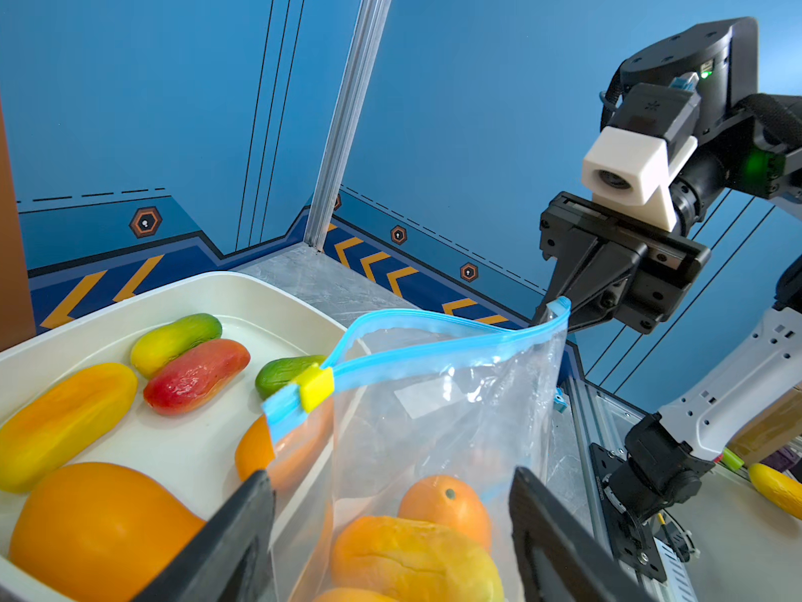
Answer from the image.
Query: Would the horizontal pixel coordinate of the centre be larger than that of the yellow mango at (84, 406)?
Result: yes
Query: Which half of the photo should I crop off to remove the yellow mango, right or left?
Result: left
